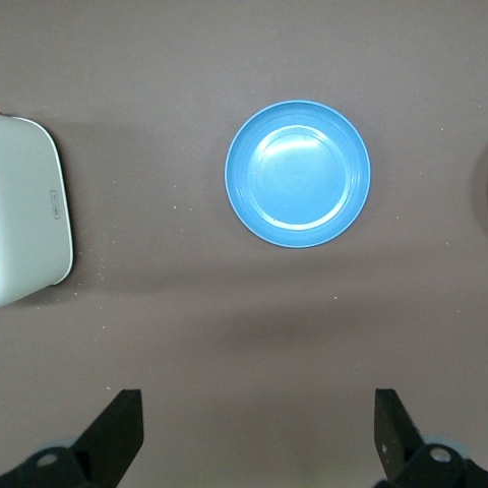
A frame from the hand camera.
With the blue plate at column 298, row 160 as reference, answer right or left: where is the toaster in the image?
left

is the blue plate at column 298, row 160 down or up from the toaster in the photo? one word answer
up

